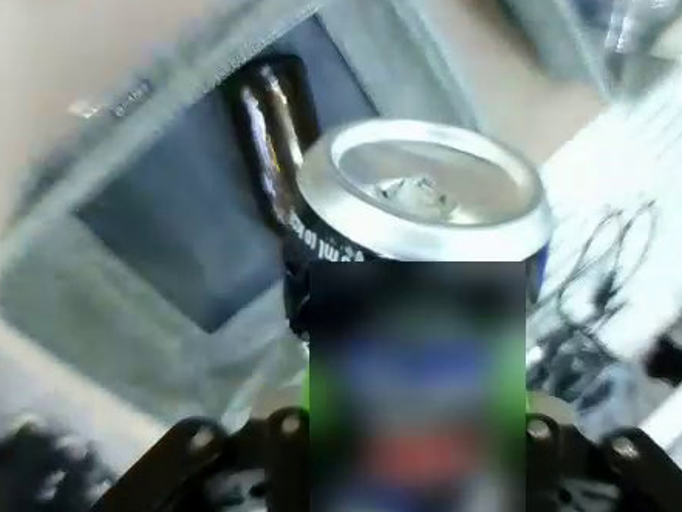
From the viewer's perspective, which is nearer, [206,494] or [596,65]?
[206,494]

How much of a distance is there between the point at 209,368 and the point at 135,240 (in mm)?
122

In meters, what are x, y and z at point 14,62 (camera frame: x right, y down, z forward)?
(-0.218, -0.124, 0.312)

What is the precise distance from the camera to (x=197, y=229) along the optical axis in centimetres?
39.8

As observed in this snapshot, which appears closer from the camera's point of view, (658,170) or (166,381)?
(166,381)

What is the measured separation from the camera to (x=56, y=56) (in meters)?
0.319

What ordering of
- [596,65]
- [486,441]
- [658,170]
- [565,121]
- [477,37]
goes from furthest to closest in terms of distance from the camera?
[658,170]
[565,121]
[477,37]
[596,65]
[486,441]

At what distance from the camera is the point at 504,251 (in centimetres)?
10.4

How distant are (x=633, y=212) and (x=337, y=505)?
2.410ft

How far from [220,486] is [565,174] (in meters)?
0.619

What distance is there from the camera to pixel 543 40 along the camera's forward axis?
341 millimetres

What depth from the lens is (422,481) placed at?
0.301 feet

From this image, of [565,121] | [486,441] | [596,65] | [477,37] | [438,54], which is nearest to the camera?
[486,441]

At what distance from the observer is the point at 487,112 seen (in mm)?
416

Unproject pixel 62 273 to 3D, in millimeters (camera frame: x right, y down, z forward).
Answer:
(-187, 13, 346)

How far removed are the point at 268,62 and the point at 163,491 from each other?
27.5 cm

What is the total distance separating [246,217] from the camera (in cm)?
40.4

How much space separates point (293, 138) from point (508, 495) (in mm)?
277

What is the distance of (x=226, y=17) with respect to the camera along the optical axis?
13.12 inches

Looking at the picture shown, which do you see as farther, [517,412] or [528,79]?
[528,79]

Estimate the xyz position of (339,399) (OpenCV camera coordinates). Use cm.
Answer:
(0.0, 2.6, 9.9)

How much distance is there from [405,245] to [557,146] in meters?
0.397

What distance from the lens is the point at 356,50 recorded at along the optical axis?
0.351 metres
